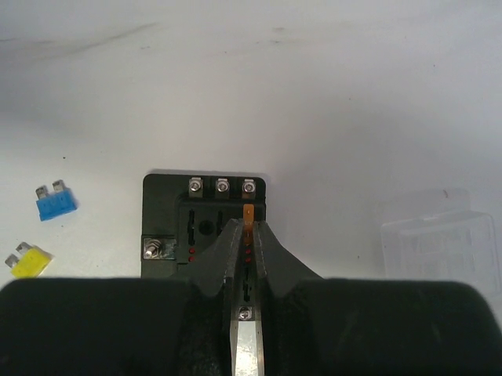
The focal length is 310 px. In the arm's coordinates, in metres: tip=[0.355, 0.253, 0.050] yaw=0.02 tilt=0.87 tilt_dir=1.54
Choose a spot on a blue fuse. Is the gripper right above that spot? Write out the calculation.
Blue fuse: pixel (55, 204)
Spot straight below the gripper: (240, 219)
Offset right in the image ≈ -0.106 m
Offset up in the image ≈ 0.009 m
Image right, in the arm's axes = (cos(yaw), sin(yaw)) = (cos(0.02), sin(0.02)) = (1.000, 0.020)
Image up, in the arm's axes = (-sin(yaw), cos(yaw)) = (-0.020, 1.000)
Move = offset right × image right + offset up × image up = -0.106 × (1.000, 0.020) + 0.009 × (-0.020, 1.000) = (-0.106, 0.007) m
New position = tip + move = (0.355, 0.253) + (-0.106, 0.007) = (0.249, 0.260) m
Distance to move = √((-0.106)² + 0.007²) = 0.106 m
Lined up (within 0.02 m)? 0.106 ≥ 0.02, so no
